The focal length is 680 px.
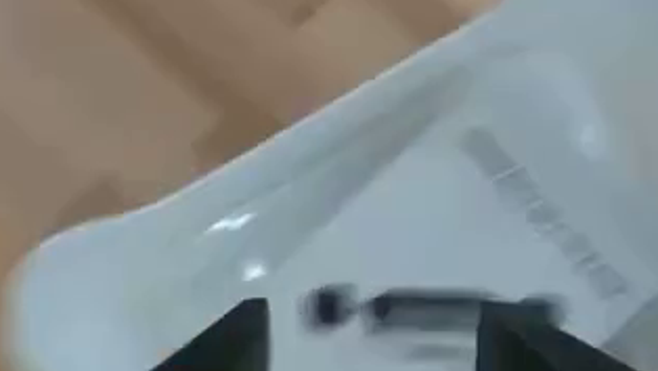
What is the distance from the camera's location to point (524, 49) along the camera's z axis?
24.8 centimetres

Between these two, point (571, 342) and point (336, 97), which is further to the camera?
point (336, 97)

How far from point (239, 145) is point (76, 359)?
0.331 ft

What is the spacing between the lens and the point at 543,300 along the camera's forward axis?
24.0 centimetres

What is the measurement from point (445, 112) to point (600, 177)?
59 millimetres

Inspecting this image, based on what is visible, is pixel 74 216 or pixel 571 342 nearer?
pixel 571 342

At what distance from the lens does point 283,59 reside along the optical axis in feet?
0.839

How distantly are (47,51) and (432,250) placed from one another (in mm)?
164

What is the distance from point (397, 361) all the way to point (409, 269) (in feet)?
0.108

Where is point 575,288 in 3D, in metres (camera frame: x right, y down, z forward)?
(0.087, 0.036, 0.240)

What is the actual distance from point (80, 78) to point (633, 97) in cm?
20.3

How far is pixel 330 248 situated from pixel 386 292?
0.026 metres

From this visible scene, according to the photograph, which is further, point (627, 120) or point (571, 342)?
point (627, 120)

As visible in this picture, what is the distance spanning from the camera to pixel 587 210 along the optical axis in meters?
0.242

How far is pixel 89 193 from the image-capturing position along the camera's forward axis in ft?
0.842

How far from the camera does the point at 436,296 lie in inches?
9.50

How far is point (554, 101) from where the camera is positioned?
0.809 ft

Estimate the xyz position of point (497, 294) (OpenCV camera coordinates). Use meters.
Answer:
(0.060, 0.039, 0.242)

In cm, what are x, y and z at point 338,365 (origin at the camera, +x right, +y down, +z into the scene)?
(0.3, 6.4, 24.1)

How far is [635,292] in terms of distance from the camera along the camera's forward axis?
0.238 metres

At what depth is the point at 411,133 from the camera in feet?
0.812
